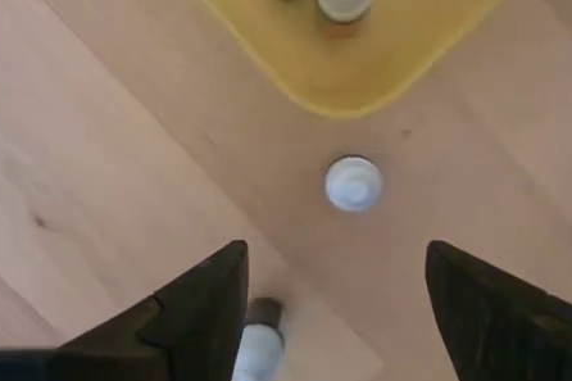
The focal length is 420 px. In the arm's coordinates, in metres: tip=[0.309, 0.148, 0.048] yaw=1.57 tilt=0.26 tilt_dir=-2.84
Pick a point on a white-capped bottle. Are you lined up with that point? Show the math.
White-capped bottle: pixel (350, 184)
Spot straight below the gripper: (345, 220)
Error right in the image ~ 0.001 m
Error up in the image ~ 0.019 m
Image right, in the arm's axes = (cos(yaw), sin(yaw)) = (cos(1.57), sin(1.57)) = (0.001, 1.000)
Image up, in the arm's axes = (-sin(yaw), cos(yaw)) = (-1.000, 0.001)
Move = error right * image right + error up * image up = 0.001 * (0.001, 1.000) + 0.019 * (-1.000, 0.001) = (-0.019, 0.001) m
New position = tip + move = (0.309, 0.148) + (-0.019, 0.001) = (0.290, 0.149) m
Length of the move = sqrt((-0.019)**2 + 0.001**2) = 0.019 m
Lined up (within 0.02 m)? 0.019 < 0.02, so yes
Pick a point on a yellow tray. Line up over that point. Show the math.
Yellow tray: pixel (413, 36)
Spot straight below the gripper: (345, 220)
Error right in the image ~ 0.025 m
Error up in the image ~ 0.071 m
Image right, in the arm's axes = (cos(yaw), sin(yaw)) = (cos(1.57), sin(1.57)) = (0.001, 1.000)
Image up, in the arm's axes = (-sin(yaw), cos(yaw)) = (-1.000, 0.001)
Move = error right * image right + error up * image up = 0.025 * (0.001, 1.000) + 0.071 * (-1.000, 0.001) = (-0.071, 0.025) m
New position = tip + move = (0.309, 0.148) + (-0.071, 0.025) = (0.238, 0.173) m
Length of the move = sqrt((-0.071)**2 + 0.025**2) = 0.075 m
Lined up to begin with (within 0.02 m)? 0.075 >= 0.02, so no
